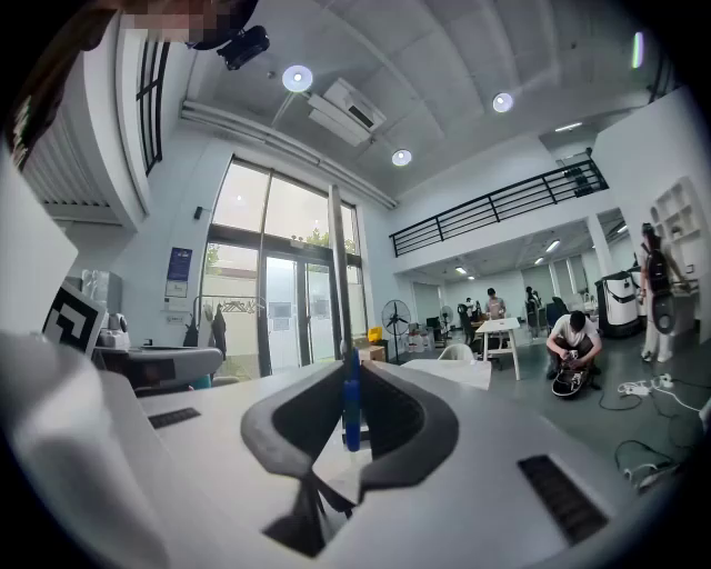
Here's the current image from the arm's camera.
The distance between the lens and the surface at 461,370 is 33.0 inches.
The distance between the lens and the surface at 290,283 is 115.7 inches.
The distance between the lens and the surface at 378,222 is 186.6 inches.
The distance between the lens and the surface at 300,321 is 114.5 inches.
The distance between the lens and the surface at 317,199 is 150.9 inches.
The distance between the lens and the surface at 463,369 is 33.2 inches.
